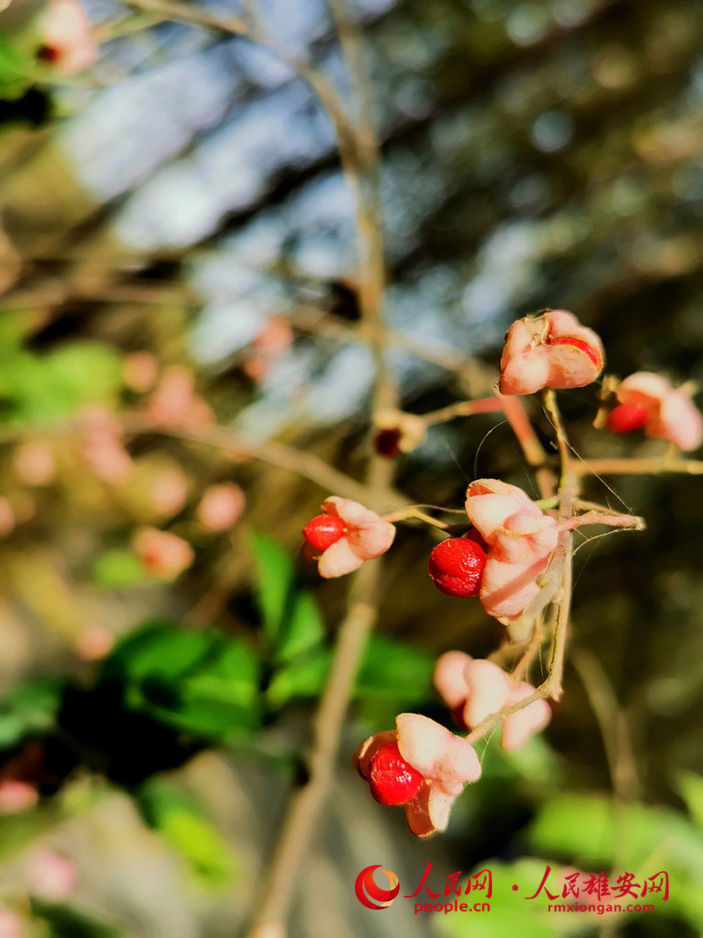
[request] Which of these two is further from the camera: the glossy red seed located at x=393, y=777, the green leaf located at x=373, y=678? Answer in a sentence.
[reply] Out of the glossy red seed located at x=393, y=777 and the green leaf located at x=373, y=678, the one further from the camera is the green leaf.
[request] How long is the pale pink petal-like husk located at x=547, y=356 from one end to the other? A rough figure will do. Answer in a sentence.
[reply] In real life, the pale pink petal-like husk located at x=547, y=356 is about 1 cm long.
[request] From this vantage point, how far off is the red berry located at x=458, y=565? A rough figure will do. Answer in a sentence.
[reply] The red berry located at x=458, y=565 lies at roughly 9 cm from the camera.
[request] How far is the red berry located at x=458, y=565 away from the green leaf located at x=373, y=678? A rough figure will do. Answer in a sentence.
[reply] In the real scene, the red berry located at x=458, y=565 and the green leaf located at x=373, y=678 are separated by 9 cm, point to point.
